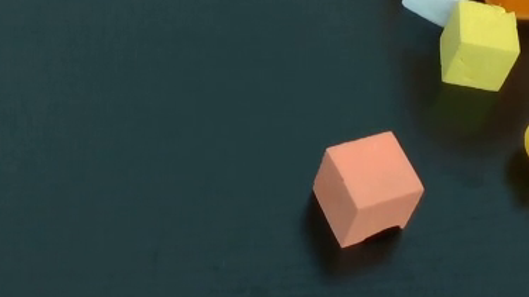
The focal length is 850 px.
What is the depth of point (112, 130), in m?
0.445
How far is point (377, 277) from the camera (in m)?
0.423
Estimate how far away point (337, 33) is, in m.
0.536
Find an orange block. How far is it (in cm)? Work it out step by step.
Pixel: (367, 187)
Endpoints: (319, 203), (414, 171)
Size in pixels = √((414 − 319)² + (203 − 171)²) = 100 px
True size ≈ 5.3 cm
Distance from the camera = focal length × true size / size in pixels = 850 × 5.3 / 100 = 45.0 cm
